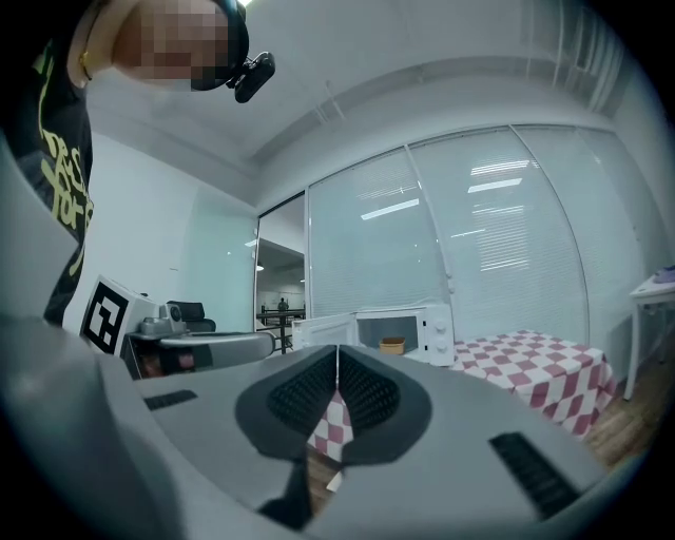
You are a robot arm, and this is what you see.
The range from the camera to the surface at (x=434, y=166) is 1.01 m.
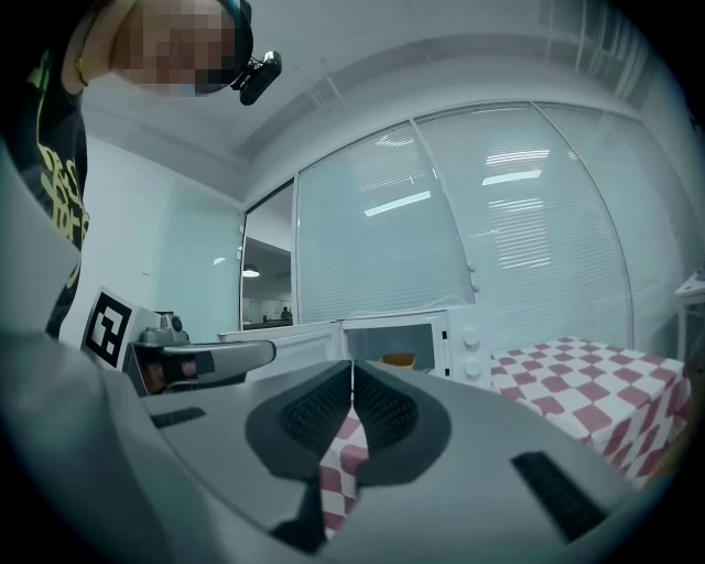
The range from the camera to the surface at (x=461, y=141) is 0.75 m.
